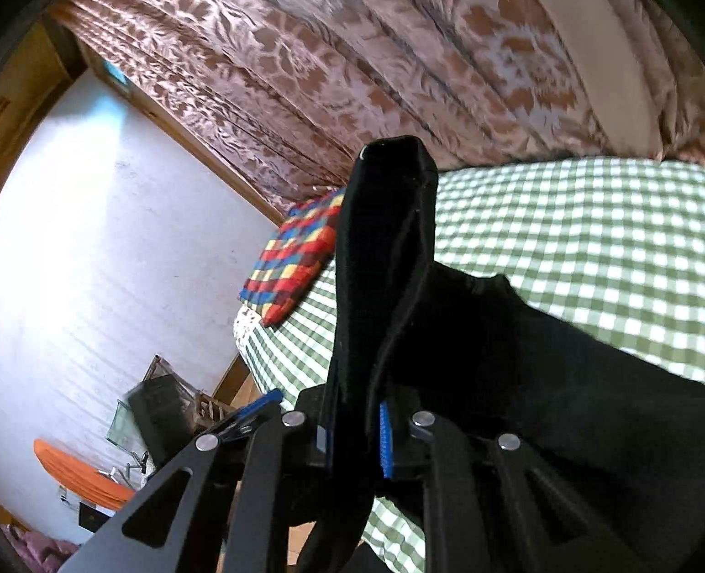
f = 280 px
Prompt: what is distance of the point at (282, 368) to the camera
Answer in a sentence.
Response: That's 1.7 ft.

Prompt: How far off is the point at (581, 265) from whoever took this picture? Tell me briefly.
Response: 0.7 ft or so.

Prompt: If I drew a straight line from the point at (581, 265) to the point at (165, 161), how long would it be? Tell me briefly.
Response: Approximately 6.6 ft.

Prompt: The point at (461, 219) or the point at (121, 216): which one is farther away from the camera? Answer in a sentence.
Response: The point at (121, 216), it's more distant.

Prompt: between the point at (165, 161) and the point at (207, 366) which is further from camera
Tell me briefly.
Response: Probably the point at (207, 366).

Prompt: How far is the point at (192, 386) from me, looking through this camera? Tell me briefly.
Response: 5.6 ft or so.

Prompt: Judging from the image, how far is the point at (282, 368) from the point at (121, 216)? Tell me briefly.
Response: About 5.4 ft, straight-line.

